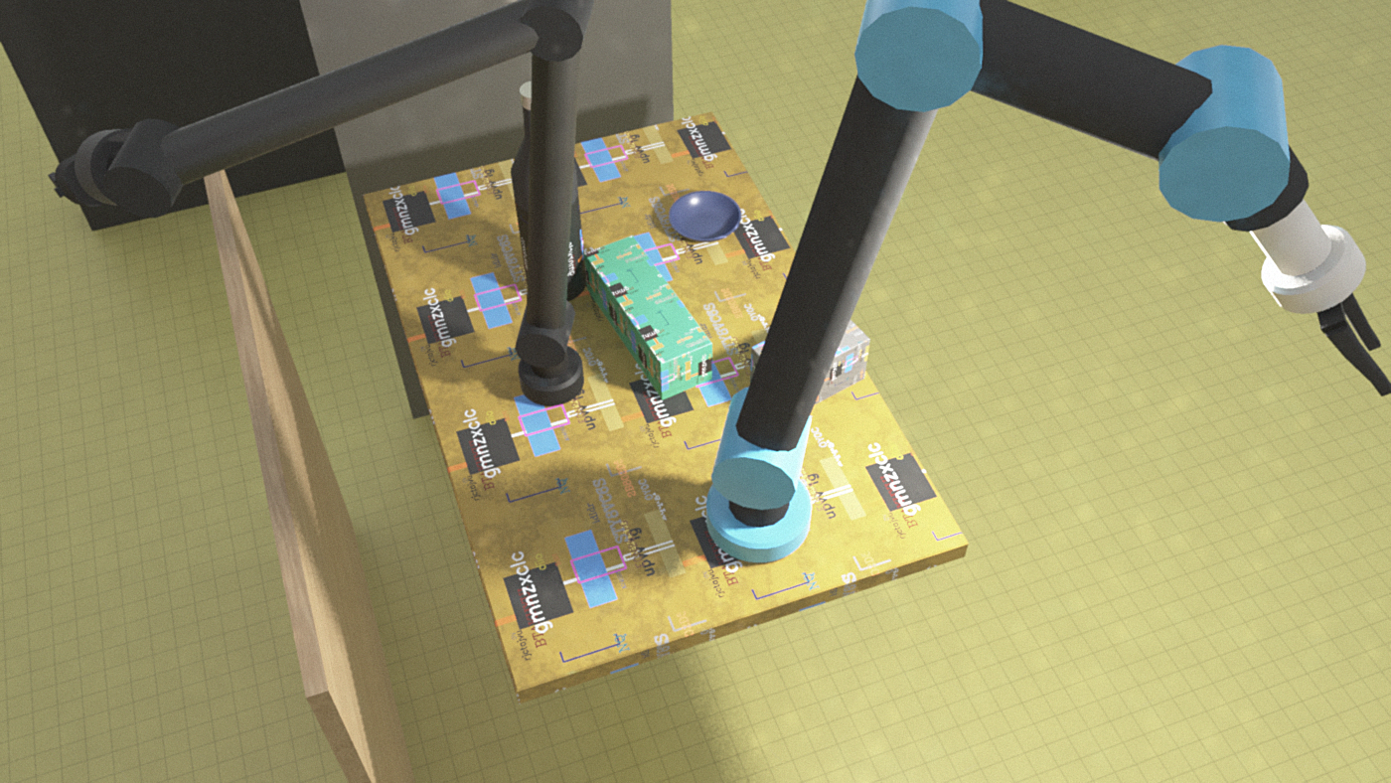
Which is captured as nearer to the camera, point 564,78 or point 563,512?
point 564,78

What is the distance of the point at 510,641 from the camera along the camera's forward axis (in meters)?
1.362

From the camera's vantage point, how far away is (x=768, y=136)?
2.988 meters

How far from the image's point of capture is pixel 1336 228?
3.349ft

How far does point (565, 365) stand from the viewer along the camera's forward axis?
1.543m

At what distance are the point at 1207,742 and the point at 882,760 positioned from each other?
1.657 feet

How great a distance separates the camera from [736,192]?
1.798 meters

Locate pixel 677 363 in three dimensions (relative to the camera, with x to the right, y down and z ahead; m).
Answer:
(-0.021, -0.033, 1.529)

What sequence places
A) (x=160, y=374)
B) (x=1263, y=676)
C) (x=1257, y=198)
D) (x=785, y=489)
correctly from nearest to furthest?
1. (x=1257, y=198)
2. (x=785, y=489)
3. (x=1263, y=676)
4. (x=160, y=374)

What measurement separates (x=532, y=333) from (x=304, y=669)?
44.9cm

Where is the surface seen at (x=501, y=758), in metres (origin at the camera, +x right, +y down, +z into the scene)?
(-0.299, 0.565, 2.046)

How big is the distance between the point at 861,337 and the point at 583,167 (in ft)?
1.707

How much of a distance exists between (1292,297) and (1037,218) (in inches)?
72.45

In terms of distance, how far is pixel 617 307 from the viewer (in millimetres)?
1588

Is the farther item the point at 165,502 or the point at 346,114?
the point at 165,502

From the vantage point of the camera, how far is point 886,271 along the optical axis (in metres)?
2.713

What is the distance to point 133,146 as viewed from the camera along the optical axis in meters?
1.117

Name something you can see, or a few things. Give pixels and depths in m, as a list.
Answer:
- box [649, 317]: 1.562 m
